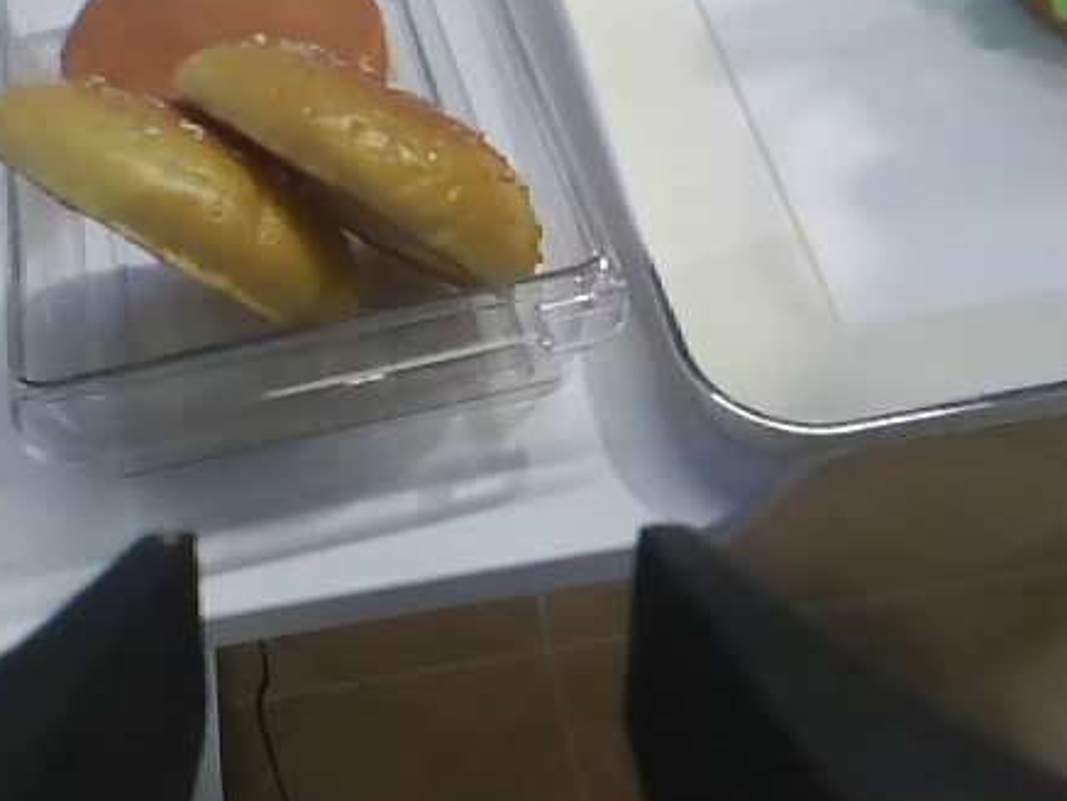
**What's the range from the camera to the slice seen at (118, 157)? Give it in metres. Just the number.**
0.241

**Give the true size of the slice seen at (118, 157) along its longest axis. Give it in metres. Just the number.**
0.086

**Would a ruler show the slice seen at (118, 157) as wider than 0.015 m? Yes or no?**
yes

